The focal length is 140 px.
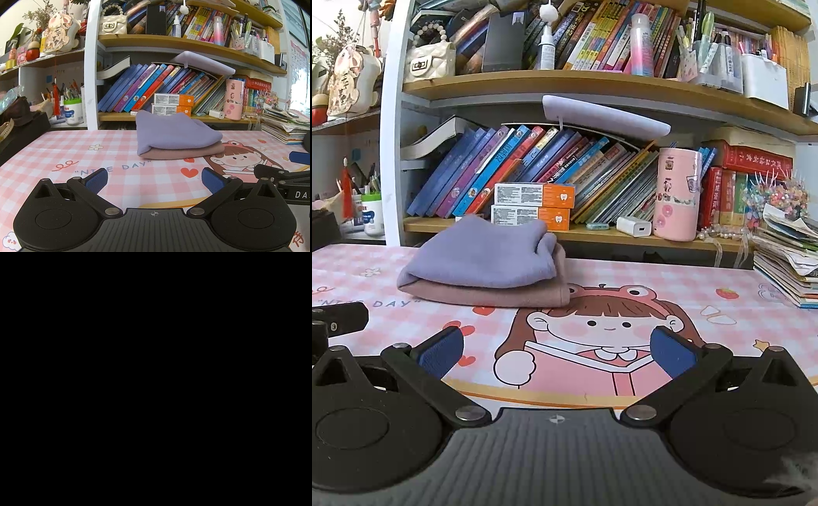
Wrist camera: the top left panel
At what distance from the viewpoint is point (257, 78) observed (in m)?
0.557

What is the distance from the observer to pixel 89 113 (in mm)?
457

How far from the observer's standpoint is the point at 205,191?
0.212 m

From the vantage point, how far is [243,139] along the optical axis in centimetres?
43.6

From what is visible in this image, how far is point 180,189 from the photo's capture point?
0.721ft

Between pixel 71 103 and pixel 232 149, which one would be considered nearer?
pixel 232 149

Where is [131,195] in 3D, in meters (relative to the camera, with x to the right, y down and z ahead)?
(-0.036, 0.091, 0.204)

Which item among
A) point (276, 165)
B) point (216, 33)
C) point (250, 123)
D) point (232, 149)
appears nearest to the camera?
point (276, 165)

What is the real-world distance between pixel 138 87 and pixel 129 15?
29.8cm

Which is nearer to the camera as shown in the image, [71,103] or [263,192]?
[263,192]

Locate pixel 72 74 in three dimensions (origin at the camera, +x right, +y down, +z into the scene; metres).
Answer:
(-0.442, -0.314, 0.640)

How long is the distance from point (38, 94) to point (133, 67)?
55.0 centimetres

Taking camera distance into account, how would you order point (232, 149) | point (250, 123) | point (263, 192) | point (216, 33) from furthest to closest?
point (250, 123) > point (216, 33) > point (232, 149) > point (263, 192)

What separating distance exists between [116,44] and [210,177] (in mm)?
547

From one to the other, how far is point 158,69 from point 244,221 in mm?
552

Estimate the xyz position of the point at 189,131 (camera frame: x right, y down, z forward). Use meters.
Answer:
(0.079, -0.005, 0.329)

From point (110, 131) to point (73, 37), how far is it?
38.0 cm

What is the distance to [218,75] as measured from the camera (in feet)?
1.758

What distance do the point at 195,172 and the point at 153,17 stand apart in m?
0.526

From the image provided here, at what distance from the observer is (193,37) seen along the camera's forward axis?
48.0 cm

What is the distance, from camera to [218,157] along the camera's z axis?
1.047 feet

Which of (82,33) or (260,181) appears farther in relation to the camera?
(82,33)

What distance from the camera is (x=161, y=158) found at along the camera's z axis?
301mm
